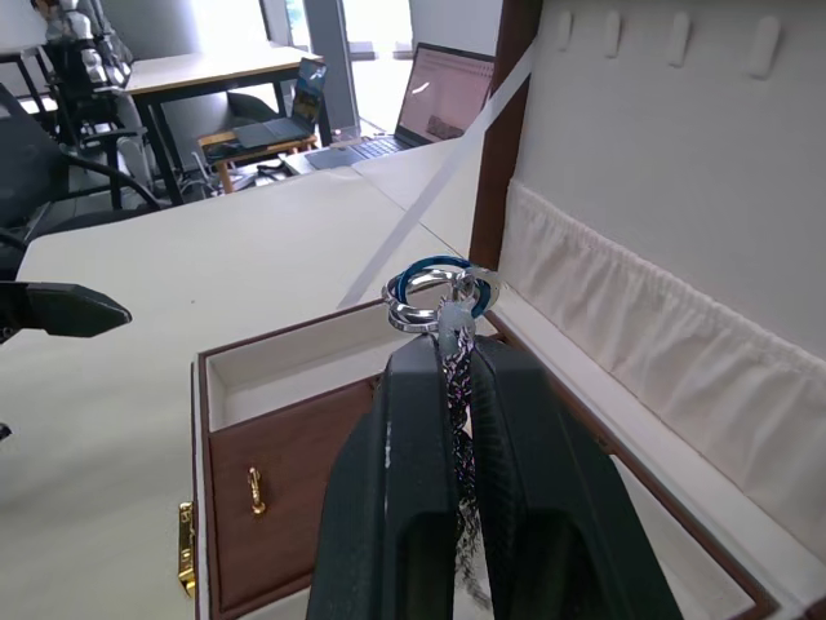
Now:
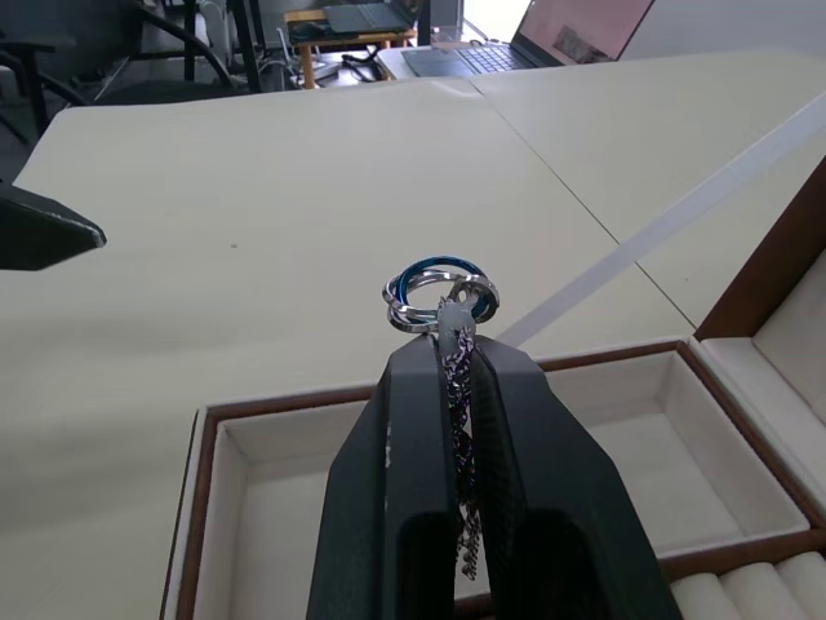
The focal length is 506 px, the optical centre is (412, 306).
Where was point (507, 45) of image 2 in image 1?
[392, 136]
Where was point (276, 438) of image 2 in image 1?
[243, 369]
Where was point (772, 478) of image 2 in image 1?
[496, 324]
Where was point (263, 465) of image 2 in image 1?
[238, 389]
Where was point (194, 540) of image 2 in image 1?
[207, 406]
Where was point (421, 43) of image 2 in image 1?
[324, 144]
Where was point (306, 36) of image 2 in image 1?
[221, 155]
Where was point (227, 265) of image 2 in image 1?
[192, 313]
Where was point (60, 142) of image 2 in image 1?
[39, 263]
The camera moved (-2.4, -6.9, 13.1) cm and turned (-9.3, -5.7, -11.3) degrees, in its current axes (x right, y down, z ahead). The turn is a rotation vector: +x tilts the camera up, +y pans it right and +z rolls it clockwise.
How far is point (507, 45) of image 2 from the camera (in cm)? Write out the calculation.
Match in image 1: (392, 136)
Lens distortion: small
With the camera's turn undone = (392, 136) rotated by (9.3, 5.7, 11.3) degrees = (487, 42)
Disparity in x = 487 − 507 = -20 px
Pixels from centre = 487 − 412 = 75 px
Depth = (focal length × move right − pixels from centre × move ahead) ÷ disparity = (506 × (-2.4) − 75 × 13.1) ÷ (-20) = (-1214.4 − 982.5) ÷ (-20) = -2196.9 ÷ (-20) = 109.8 cm
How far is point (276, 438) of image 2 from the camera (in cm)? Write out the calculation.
Match in image 1: (243, 369)
Lens distortion: small
With the camera's turn undone = (243, 369) rotated by (9.3, 5.7, 11.3) degrees = (297, 258)
Disparity in y = 258 − 438 = -180 px
Pixels from centre = 258 − 306 = -48 px
Depth = (focal length × move down − pixels from centre × move ahead) ÷ disparity = (506 × (-6.9) − (-48) × 13.1) ÷ (-180) = (-3491.4 − (-628.8)) ÷ (-180) = -2862.6 ÷ (-180) = 15.9 cm
